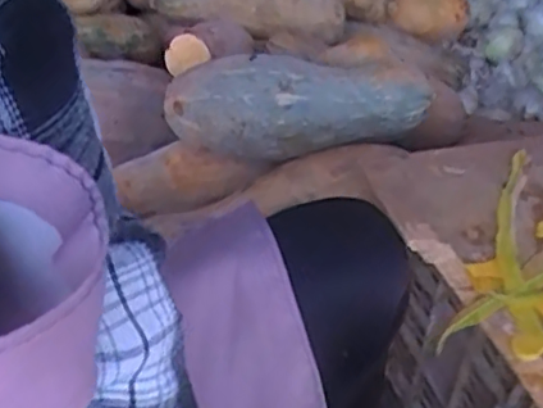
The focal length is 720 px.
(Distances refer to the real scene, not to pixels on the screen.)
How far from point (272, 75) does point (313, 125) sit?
8.0 centimetres

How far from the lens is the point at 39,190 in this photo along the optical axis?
21.2cm

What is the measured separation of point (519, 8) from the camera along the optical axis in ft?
5.121

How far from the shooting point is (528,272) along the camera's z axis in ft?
1.979

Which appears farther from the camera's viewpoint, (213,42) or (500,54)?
(500,54)

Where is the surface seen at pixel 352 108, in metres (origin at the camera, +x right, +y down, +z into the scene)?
(0.101, -0.118, 0.898)

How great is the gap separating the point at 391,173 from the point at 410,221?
7.5cm

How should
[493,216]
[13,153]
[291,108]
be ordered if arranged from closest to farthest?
1. [13,153]
2. [493,216]
3. [291,108]

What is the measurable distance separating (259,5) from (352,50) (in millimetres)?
339

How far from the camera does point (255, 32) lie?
1221 millimetres

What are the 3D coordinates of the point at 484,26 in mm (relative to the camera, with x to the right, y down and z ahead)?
(471, -392, 1604)

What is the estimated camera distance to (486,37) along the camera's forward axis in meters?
1.575

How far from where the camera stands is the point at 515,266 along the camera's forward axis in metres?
0.602

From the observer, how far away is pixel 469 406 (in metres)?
0.729

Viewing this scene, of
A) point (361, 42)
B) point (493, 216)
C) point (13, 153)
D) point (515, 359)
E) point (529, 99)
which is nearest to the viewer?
point (13, 153)

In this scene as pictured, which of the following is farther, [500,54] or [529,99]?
[500,54]

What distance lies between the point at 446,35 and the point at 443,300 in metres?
0.840

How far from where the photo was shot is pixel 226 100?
2.916 feet

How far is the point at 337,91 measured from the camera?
893mm

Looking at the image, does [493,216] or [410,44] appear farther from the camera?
[410,44]

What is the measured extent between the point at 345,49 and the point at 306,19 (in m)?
0.266

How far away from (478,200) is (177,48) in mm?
581

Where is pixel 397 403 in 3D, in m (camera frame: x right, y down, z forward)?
(0.157, 0.248, 0.904)
